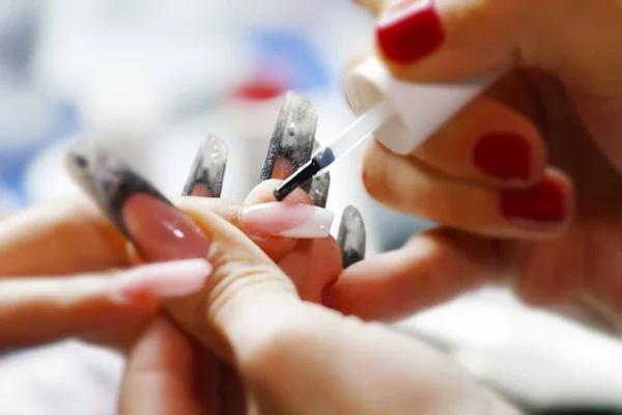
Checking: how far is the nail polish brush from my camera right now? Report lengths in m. Approx. 0.199 m.
